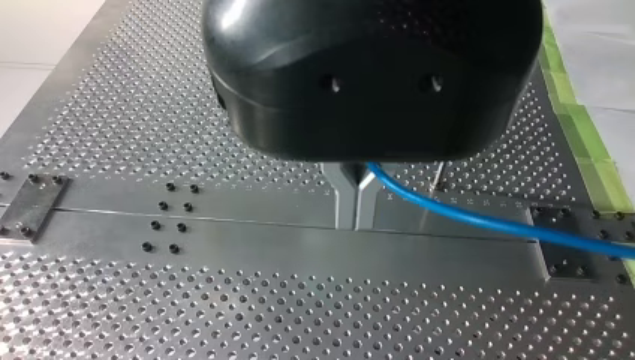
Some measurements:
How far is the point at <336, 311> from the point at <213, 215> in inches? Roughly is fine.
7
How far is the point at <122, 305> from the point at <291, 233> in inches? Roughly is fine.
8
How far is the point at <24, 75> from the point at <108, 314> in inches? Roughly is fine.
70
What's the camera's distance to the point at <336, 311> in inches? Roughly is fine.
19
